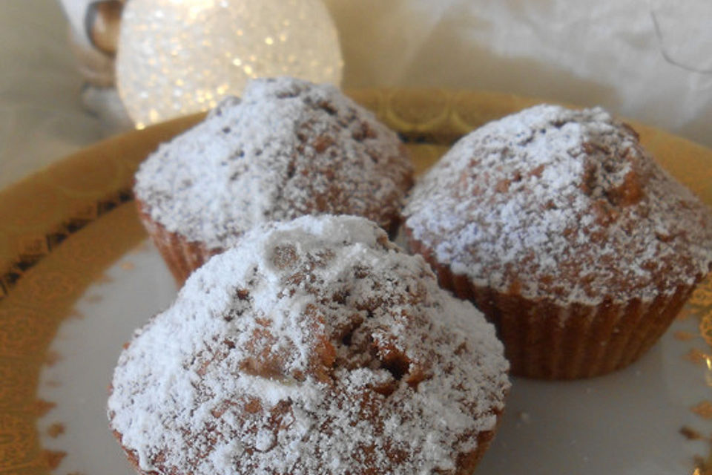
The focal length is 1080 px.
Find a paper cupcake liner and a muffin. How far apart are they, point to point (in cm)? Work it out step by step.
Paper cupcake liner: pixel (564, 326), depth ≈ 25.0 cm
Muffin: pixel (268, 171), depth ≈ 26.2 cm
Gap in the image plane ≈ 7.9 cm
Depth gap = 26.2 - 25.0 = 1.2 cm
Total distance = √(gap in the image plane² + depth gap²) = √(7.9² + 1.2²) = 8.0 cm
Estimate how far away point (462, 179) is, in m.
0.259
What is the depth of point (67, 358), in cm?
26.4
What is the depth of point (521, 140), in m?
0.256
